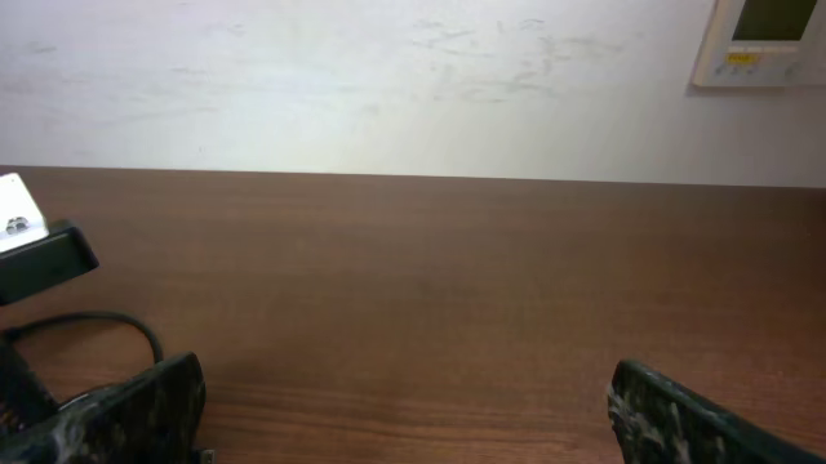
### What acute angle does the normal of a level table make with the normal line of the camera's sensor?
About 59 degrees

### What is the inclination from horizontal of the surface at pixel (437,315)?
About 0 degrees

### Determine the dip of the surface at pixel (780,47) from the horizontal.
About 90 degrees

